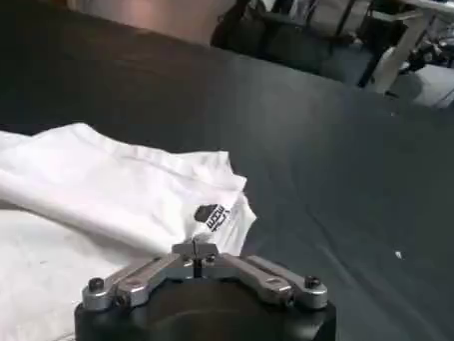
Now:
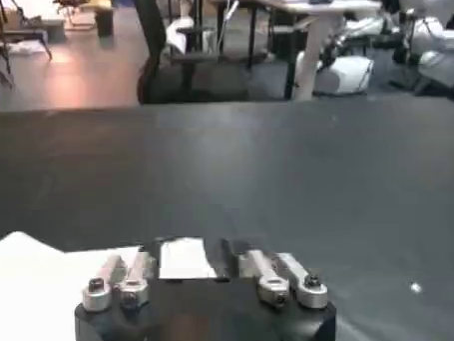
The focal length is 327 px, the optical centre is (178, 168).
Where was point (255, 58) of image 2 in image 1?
[341, 40]
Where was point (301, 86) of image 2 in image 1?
[377, 82]
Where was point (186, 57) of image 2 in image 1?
[271, 16]
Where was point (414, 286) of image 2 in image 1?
[398, 255]
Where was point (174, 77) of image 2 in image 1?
[252, 33]
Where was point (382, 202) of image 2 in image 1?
[403, 193]
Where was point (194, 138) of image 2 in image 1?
[259, 91]
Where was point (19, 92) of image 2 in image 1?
[99, 3]
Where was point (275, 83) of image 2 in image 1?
[353, 71]
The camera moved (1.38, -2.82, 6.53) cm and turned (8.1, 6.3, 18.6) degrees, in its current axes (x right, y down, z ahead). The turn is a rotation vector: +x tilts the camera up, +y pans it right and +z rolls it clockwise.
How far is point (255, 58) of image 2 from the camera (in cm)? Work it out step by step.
In image 1: (341, 40)
Lens distortion: small
With the camera's turn undone = (341, 40) rotated by (-8.1, -6.3, -18.6) degrees = (255, 59)
Shift in y = 59 - 58 = 1 px, too small to triangulate
Depth by eye ≈ 336.9 cm
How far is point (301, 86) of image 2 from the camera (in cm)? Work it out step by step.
In image 1: (377, 82)
Lens distortion: small
With the camera's turn undone = (377, 82) rotated by (-8.1, -6.3, -18.6) degrees = (298, 85)
Shift in x = 298 - 301 = -3 px, too small to triangulate
Depth by eye ≈ 163.9 cm
